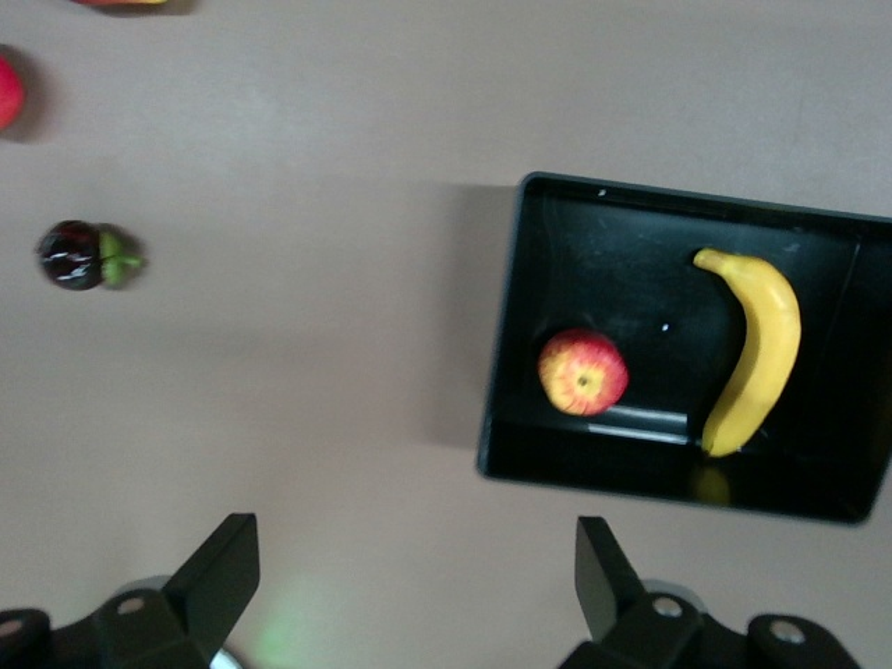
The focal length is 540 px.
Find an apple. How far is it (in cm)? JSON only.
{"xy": [583, 375], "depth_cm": 44.5}
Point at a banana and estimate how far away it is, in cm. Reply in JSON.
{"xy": [767, 296], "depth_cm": 45.0}
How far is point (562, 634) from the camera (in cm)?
59.9
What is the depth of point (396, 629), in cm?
60.9
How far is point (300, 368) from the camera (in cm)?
52.8
